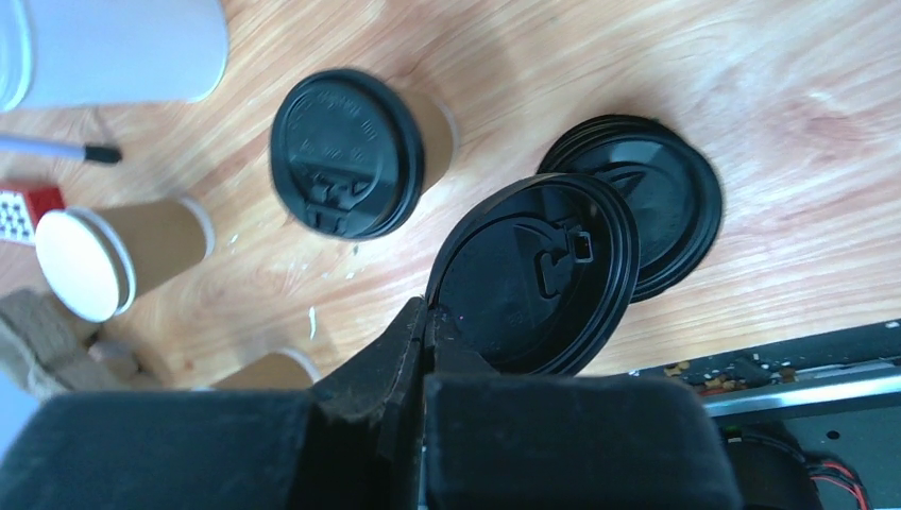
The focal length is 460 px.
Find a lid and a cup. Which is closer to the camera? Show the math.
Lid: pixel (349, 154), depth ≈ 22.8 cm
Cup: pixel (114, 250), depth ≈ 33.5 cm
Depths: 22.8 < 33.5
Closer to the camera: lid
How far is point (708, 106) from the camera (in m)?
0.245
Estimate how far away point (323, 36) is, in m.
0.319
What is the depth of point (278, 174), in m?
0.243
